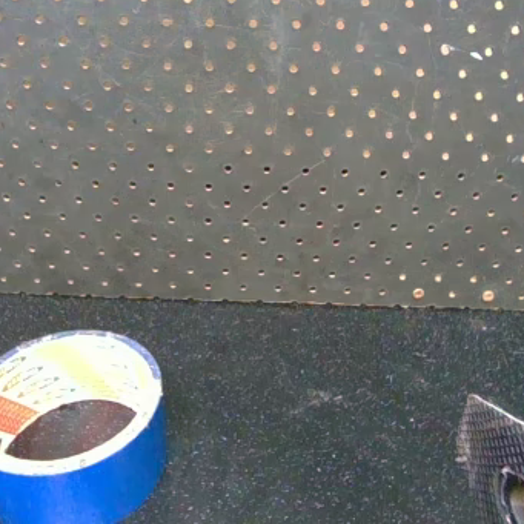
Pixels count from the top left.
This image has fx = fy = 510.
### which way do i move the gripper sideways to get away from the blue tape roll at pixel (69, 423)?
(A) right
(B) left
(A) right

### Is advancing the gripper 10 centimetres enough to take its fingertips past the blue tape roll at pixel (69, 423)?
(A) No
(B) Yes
(A) No

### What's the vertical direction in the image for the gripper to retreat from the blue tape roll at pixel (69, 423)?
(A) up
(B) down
(A) up

